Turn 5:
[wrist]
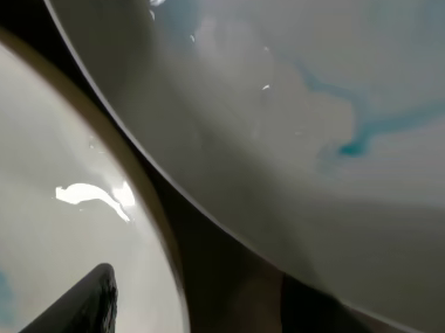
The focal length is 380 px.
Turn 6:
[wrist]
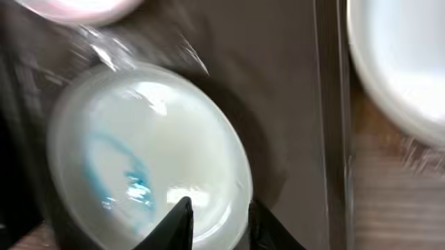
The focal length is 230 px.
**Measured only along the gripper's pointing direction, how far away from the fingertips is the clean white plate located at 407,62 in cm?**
5 centimeters

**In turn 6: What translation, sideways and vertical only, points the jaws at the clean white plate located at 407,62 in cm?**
Right 10 centimeters, up 5 centimeters

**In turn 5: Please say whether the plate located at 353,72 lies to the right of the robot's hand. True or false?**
True

